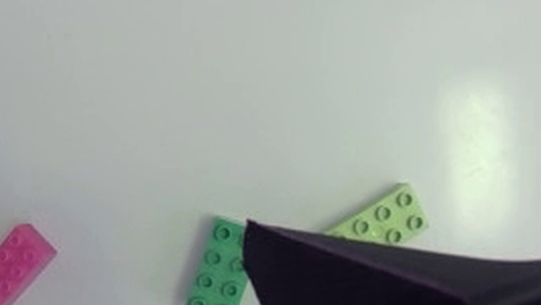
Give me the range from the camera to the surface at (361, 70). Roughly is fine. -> Estimated at 30 cm.
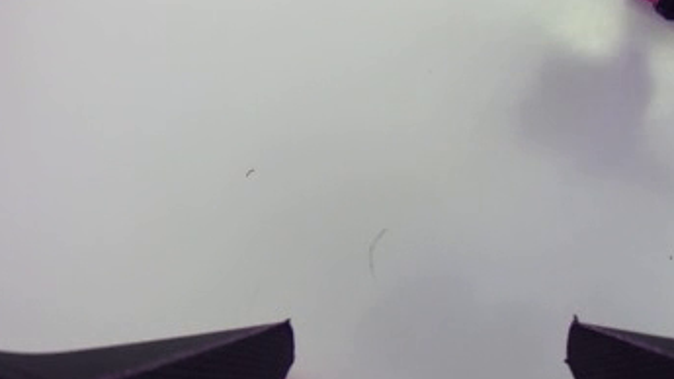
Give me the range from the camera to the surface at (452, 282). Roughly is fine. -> Estimated at 19 cm.
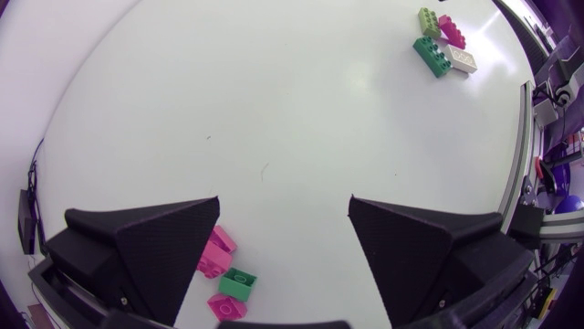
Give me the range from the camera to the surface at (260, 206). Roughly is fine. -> Estimated at 21 cm.
